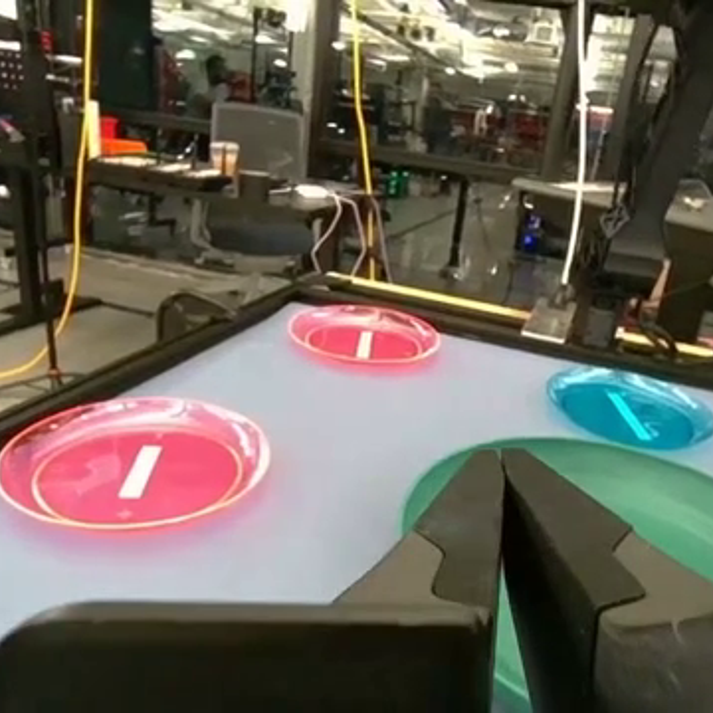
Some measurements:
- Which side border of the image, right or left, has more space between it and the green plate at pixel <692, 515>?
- left
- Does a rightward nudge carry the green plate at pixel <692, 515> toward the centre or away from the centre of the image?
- away from the centre
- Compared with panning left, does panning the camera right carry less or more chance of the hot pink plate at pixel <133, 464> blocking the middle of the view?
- less
